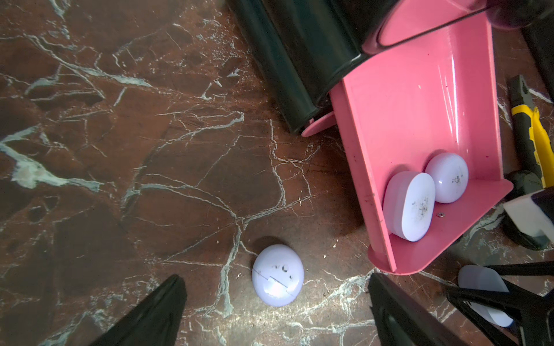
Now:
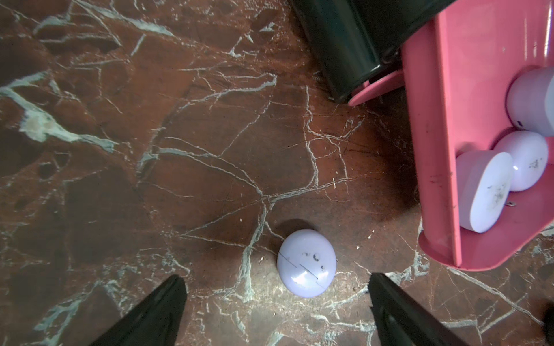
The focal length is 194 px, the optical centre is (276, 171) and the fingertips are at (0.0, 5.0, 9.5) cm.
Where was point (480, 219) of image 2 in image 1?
[410, 230]
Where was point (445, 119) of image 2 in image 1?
[362, 153]
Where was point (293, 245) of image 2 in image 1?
[264, 260]
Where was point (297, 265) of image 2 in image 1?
[268, 277]
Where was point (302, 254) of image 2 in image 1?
[271, 267]
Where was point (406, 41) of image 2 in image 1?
[329, 93]
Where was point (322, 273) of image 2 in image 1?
[291, 282]
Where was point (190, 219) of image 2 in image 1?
[171, 245]
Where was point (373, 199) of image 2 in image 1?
[335, 211]
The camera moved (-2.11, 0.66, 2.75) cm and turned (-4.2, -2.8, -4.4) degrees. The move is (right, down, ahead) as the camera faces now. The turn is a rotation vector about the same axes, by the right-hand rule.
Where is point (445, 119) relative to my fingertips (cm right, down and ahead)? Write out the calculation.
In image 1: (362, 153)
Lens distortion: small
Corrected for the turn = (362, 153) rotated by (4.2, 2.8, 4.4) degrees = (376, 145)
Disparity in x = 376 − 445 = -69 px
Pixels from centre = 376 − 276 = 100 px
Depth = (focal length × move right − pixels from centre × move ahead) / disparity = (194 × (-2.11) − 100 × 2.75) / (-69) = (-409.34 − 275) / (-69) = -684.34 / (-69) = 9.9 cm
Right of the camera ≈ 8.6 cm
Down from the camera ≈ -2.5 cm
Offset = (right, down, depth) − fingertips = (8.6, -2.5, 9.9) − (0.0, 5.0, 9.5) = (8.6, -7.5, 0.4) cm
Is that point where the fingertips would close? no
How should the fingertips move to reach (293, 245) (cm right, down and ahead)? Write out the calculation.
In image 1: (264, 260)
Lens distortion: small
Corrected for the turn = (264, 260) rotated by (4.2, 2.8, 4.4) degrees = (268, 242)
Disparity in x = 268 − 293 = -25 px
Pixels from centre = 268 − 276 = -8 px
Depth = (focal length × move right − pixels from centre × move ahead) / disparity = (194 × (-2.11) − (-8) × 2.75) / (-25) = (-409.34 − (-22)) / (-25) = -387.34 / (-25) = 15.5 cm
Right of the camera ≈ 1.4 cm
Down from the camera ≈ 5.5 cm
Offset = (right, down, depth) − fingertips = (1.4, 5.5, 15.5) − (0.0, 5.0, 9.5) = (1.4, 0.5, 6.0) cm
Is that point where the fingertips would close? no
